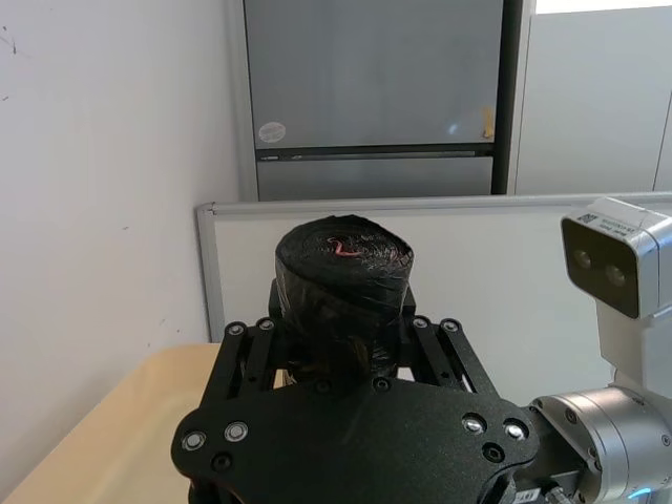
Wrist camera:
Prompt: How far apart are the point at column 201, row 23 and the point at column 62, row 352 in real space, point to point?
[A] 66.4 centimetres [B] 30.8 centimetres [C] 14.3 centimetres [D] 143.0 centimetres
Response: [A]

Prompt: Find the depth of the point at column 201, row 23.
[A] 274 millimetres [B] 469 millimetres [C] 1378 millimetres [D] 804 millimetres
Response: [D]

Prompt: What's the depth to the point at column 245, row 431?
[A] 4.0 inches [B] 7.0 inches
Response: [A]

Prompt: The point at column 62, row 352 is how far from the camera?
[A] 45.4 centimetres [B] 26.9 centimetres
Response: [A]

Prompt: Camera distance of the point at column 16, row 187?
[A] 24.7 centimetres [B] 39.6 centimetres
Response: [B]

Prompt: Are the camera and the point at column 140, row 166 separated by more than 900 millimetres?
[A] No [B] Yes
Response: [A]

